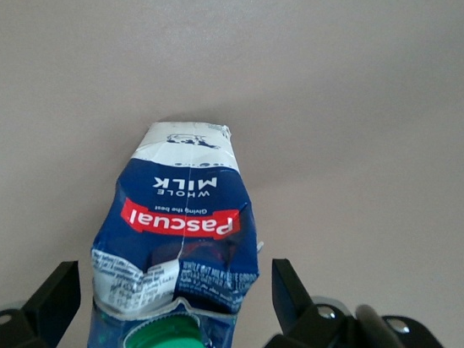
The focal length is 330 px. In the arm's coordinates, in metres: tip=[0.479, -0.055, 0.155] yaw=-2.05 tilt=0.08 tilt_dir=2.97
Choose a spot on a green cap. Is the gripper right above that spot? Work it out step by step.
Green cap: pixel (170, 333)
Where the gripper would land: (175, 265)
Error right in the picture ~ -0.001 m
Error up in the picture ~ -0.004 m
Picture right, in the arm's axes = (cos(yaw), sin(yaw)) = (cos(-2.05), sin(-2.05)) = (-0.461, -0.887)
Picture up, in the arm's axes = (-sin(yaw), cos(yaw)) = (0.887, -0.461)
Move = error right * picture right + error up * picture up = -0.001 * (-0.461, -0.887) + (-0.004) * (0.887, -0.461) = (-0.003, 0.003) m
New position = tip + move = (0.479, -0.055) + (-0.003, 0.003) = (0.476, -0.052) m
Distance to move = sqrt((-0.003)**2 + 0.003**2) = 0.004 m
Lined up (within 0.02 m)? 0.004 < 0.02, so yes
